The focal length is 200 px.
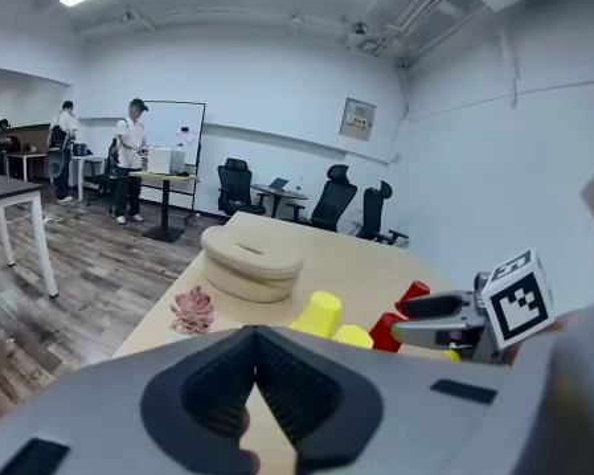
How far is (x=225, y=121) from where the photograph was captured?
2.441 metres

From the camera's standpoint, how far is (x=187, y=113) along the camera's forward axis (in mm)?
2187

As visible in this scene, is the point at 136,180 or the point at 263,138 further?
the point at 263,138

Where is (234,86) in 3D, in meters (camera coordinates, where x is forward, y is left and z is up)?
(2.290, 0.780, 2.141)

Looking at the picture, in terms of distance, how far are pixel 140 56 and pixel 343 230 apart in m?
4.389

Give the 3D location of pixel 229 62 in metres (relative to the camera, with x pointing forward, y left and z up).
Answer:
(2.155, 0.832, 2.509)

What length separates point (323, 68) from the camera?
232.3 cm

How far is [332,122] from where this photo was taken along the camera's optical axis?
2.595 metres

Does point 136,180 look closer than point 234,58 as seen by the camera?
Yes

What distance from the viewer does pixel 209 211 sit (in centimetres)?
285.7

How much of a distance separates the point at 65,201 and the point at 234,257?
3807 millimetres

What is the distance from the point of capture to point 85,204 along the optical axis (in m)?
1.965

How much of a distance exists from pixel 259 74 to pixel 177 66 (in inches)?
51.05

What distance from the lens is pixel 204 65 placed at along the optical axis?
211.5 centimetres

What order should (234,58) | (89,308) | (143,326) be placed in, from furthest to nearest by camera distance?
(234,58) > (89,308) > (143,326)

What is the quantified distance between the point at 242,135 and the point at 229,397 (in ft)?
9.958

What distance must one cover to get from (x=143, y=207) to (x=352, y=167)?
3.295 m

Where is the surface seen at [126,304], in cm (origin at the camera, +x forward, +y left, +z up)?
(96.0, 107.3, -46.3)

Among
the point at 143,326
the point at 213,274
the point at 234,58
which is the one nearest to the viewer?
the point at 143,326

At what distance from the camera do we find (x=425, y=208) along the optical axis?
213.0 cm

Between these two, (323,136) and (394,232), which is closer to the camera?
(394,232)

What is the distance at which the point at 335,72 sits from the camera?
7.728ft

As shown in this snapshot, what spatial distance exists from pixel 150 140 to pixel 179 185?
0.836m
